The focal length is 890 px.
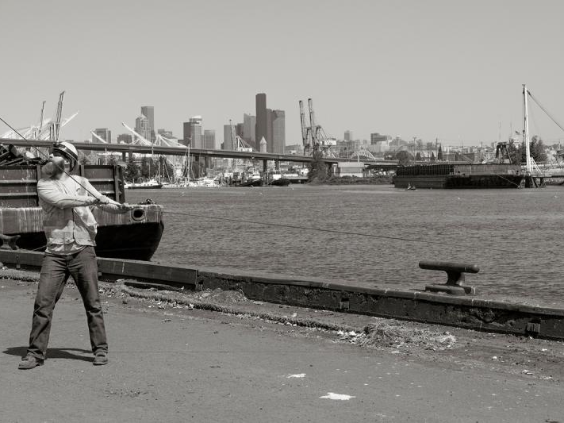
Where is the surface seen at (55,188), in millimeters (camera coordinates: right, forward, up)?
(-2136, 8349, 217)

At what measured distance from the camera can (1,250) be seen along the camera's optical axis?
56.9 ft

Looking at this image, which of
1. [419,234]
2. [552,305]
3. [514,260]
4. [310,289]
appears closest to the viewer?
[552,305]

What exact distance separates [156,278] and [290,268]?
16330 millimetres

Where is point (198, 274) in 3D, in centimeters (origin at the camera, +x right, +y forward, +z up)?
(-124, 1320, -93)

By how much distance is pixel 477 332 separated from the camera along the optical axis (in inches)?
393

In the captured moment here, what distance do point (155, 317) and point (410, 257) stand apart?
77.5 feet

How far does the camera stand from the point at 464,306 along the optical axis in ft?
33.3

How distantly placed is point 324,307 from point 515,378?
404cm

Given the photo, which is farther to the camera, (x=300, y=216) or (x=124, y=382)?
(x=300, y=216)

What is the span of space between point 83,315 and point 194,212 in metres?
68.8

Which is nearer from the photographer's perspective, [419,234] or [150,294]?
[150,294]

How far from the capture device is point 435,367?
8228 mm

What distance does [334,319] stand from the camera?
1081 cm

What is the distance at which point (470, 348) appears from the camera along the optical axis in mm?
9151

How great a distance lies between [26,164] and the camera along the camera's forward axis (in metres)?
25.6

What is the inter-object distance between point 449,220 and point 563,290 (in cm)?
4201

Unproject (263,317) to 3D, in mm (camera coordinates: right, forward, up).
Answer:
(-226, 10992, -1307)

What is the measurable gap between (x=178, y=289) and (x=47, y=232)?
5.00 m

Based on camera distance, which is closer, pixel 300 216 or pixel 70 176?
pixel 70 176

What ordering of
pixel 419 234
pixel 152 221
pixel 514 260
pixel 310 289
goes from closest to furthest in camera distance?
pixel 310 289 < pixel 152 221 < pixel 514 260 < pixel 419 234

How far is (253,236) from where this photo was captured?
4787 cm

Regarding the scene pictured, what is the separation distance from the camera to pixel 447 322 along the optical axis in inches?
405
